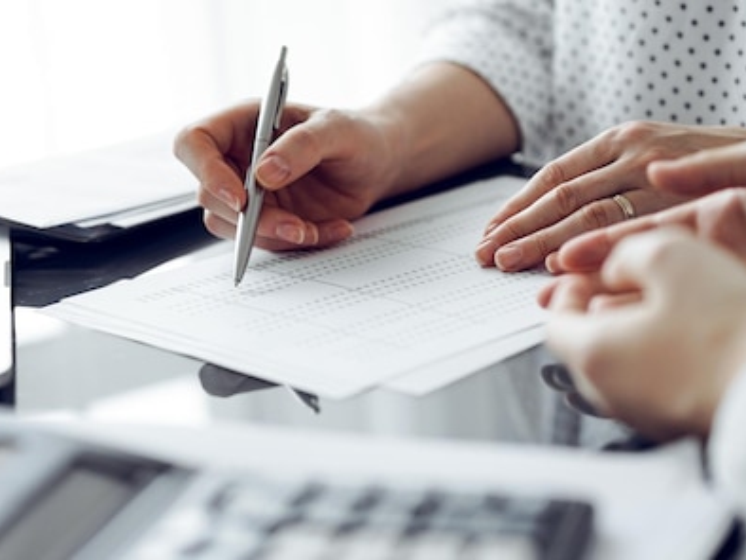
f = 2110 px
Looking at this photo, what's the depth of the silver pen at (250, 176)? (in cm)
It's about 124.6 centimeters away.
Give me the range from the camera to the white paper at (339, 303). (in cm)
Approximately 113.4 centimeters.
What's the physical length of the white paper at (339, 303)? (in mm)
I'd guess 270 millimeters.
